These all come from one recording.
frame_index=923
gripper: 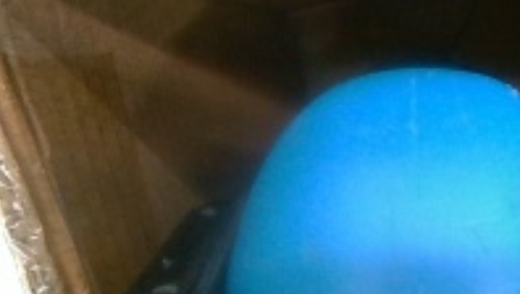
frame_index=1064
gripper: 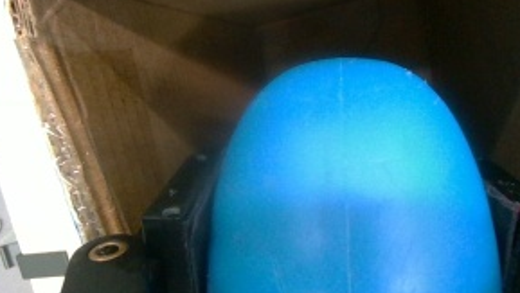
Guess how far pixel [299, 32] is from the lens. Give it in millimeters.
208mm.
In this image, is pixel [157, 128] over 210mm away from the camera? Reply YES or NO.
NO.
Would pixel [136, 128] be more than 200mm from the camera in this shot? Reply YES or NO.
NO.
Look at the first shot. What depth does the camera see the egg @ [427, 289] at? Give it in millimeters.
63mm.
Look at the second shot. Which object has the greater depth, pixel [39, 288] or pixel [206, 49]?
Pixel [39, 288].
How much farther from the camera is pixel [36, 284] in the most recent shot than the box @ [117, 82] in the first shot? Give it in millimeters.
224mm.
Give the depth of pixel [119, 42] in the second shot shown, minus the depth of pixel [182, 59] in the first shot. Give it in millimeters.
-31mm.
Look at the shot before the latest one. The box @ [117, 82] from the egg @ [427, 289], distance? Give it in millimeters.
63mm.
